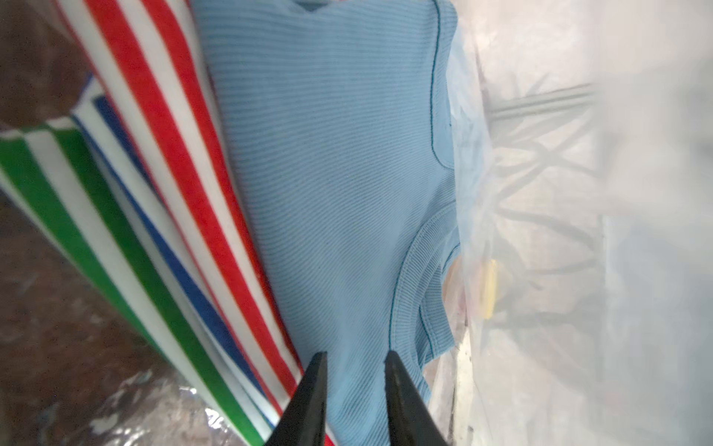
Up or down, in the image from the gripper's camera, to point the fingers at the blue garment near 330,76?
A. down B. up
B
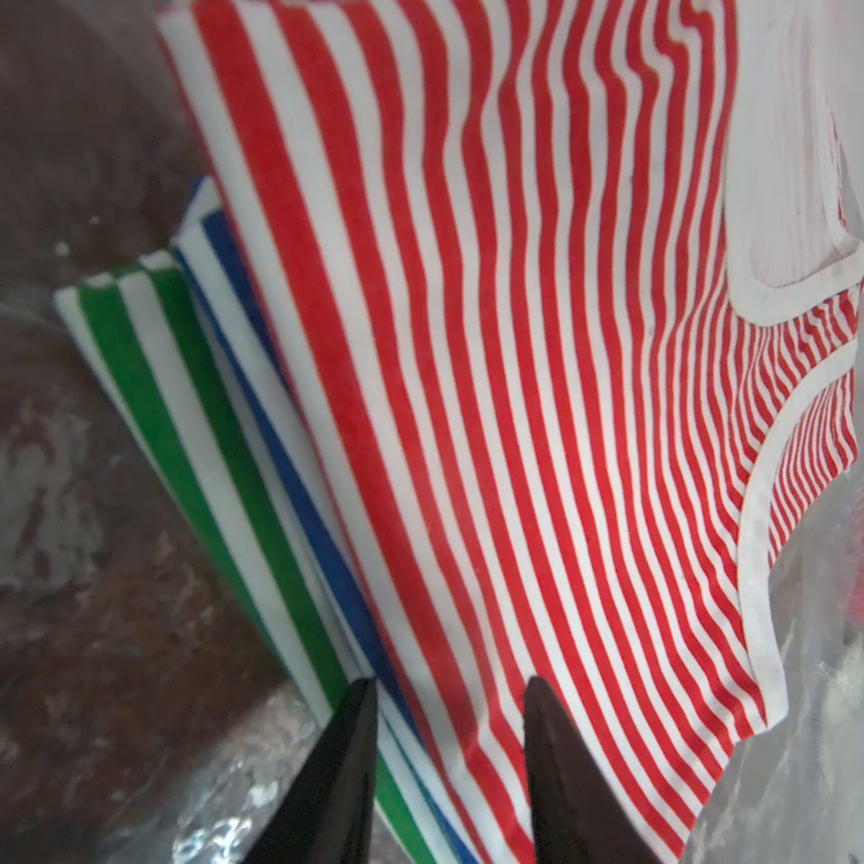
Up or down, in the image from the gripper's camera, to point the fingers at the striped garment near 564,349?
A. down B. up
B
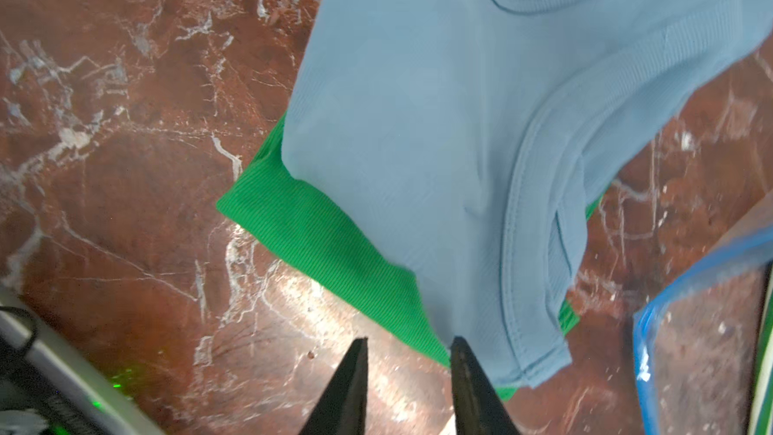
Up or down, in the image from the gripper's camera, to point the fingers at the blue garment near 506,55?
A. down B. up
B
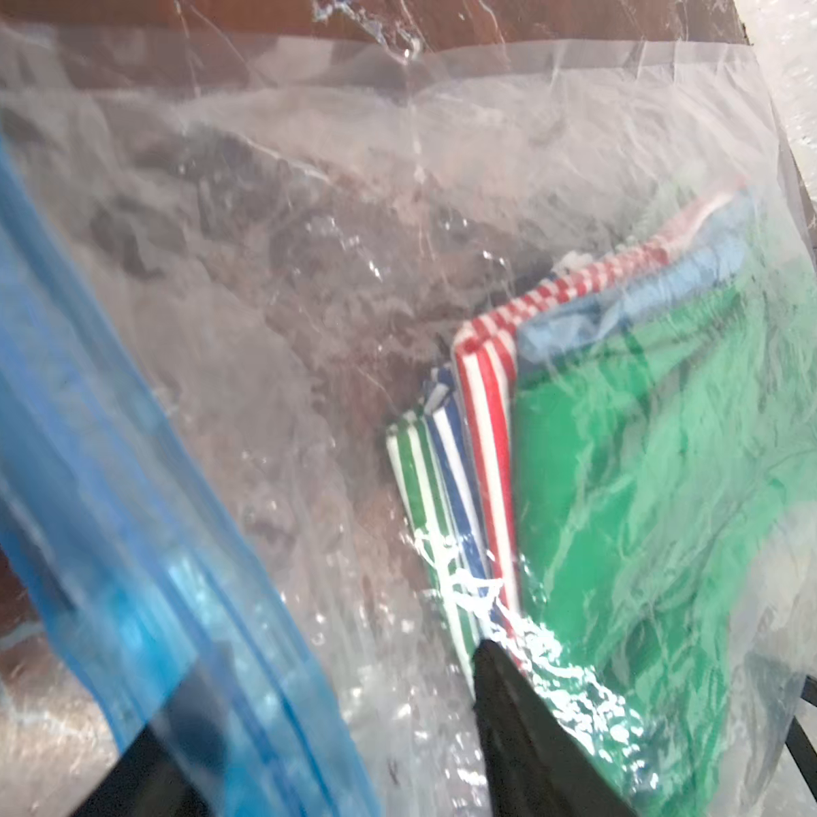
Up or down, in the image from the gripper's camera, to point the fingers at the striped cloth near 491,401?
A. up B. down
A
